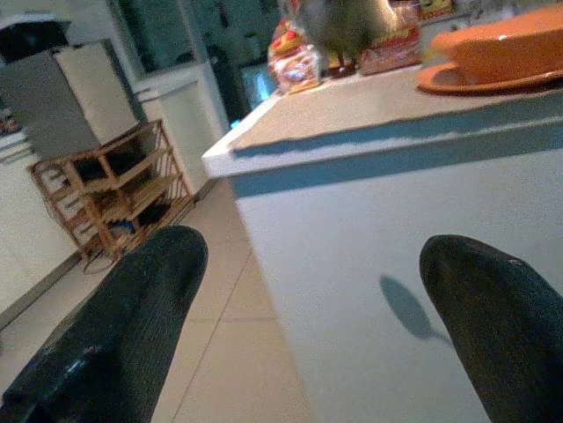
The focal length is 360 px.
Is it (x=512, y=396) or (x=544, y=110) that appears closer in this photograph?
(x=512, y=396)

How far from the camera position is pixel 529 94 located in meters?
0.355

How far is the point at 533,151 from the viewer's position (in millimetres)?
395

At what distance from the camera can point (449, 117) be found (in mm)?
379

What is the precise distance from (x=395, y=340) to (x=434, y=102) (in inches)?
14.76

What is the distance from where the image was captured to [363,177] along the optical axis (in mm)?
450

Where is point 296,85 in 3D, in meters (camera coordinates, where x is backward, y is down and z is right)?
(-0.733, -0.257, 0.023)

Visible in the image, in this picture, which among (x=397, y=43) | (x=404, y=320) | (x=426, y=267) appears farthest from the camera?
(x=397, y=43)

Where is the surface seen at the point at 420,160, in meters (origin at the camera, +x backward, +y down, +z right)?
(-0.424, -0.060, 0.159)

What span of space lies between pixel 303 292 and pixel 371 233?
0.511ft

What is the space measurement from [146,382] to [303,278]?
0.496m

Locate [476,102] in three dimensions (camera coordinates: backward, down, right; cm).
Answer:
(-38.1, -11.6, 20.3)

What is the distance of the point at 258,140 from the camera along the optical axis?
1.505ft

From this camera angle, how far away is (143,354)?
0.067 m

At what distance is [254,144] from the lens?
0.445m

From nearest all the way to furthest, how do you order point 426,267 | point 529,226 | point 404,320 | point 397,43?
point 426,267 → point 529,226 → point 404,320 → point 397,43

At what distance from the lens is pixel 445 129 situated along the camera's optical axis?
38.5 cm

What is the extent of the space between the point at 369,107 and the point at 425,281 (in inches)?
16.08

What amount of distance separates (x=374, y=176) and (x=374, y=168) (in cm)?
1.1

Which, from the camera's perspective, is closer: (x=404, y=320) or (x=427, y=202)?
(x=427, y=202)

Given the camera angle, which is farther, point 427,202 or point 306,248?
point 306,248

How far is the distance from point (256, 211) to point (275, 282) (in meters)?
0.131

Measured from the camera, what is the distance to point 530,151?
1.298 ft
